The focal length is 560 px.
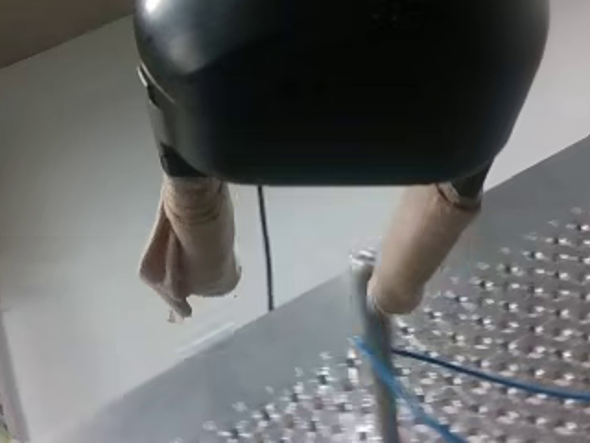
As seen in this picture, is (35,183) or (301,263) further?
(35,183)

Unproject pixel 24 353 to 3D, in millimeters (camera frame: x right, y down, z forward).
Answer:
(-602, 294, 1226)

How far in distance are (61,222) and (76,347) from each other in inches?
16.10

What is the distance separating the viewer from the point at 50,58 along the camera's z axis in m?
2.136

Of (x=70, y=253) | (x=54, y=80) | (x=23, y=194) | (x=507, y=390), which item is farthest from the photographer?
(x=54, y=80)

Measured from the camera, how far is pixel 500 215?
0.394 m

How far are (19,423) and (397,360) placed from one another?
1.053 m

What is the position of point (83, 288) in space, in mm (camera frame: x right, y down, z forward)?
(-505, 161, 1324)

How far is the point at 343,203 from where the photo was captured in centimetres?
137.1

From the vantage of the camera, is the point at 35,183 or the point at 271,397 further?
the point at 35,183

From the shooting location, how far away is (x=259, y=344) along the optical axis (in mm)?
353

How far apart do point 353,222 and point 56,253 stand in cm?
75.5

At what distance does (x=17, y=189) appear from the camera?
1610 millimetres

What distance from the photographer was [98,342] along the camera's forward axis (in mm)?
1223

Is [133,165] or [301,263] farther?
[133,165]

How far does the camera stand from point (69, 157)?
1676 millimetres

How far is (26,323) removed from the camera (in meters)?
1.282

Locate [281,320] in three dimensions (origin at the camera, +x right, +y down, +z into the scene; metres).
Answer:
(-0.009, 0.064, 0.362)

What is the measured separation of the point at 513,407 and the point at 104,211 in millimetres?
1353

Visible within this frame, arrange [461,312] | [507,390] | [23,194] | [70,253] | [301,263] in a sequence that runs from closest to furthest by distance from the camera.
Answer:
[507,390], [461,312], [301,263], [70,253], [23,194]

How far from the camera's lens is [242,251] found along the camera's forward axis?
1.325m

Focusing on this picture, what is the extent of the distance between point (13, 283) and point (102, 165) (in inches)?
17.04

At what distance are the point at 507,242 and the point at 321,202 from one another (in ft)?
3.340
